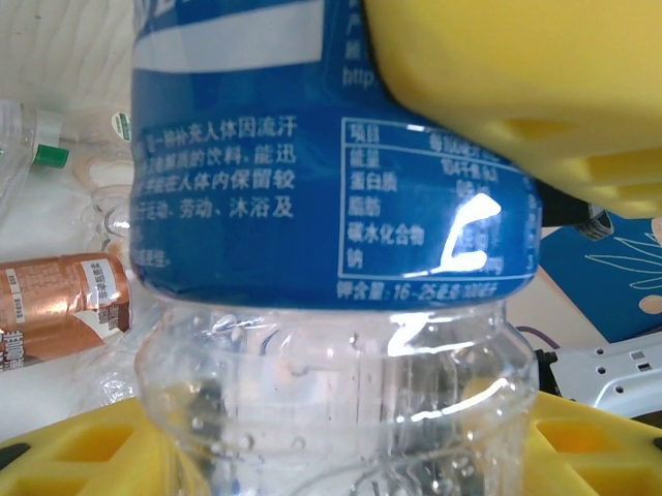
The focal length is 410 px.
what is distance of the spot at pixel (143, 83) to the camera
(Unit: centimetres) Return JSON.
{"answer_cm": 7.1}
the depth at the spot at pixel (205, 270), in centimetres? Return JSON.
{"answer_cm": 6.3}
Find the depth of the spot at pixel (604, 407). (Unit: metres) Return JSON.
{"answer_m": 0.331}
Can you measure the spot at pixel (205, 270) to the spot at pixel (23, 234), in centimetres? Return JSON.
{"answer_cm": 28.5}
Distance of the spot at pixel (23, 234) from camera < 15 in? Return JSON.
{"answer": true}
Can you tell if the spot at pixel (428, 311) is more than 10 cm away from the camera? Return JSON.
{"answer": false}
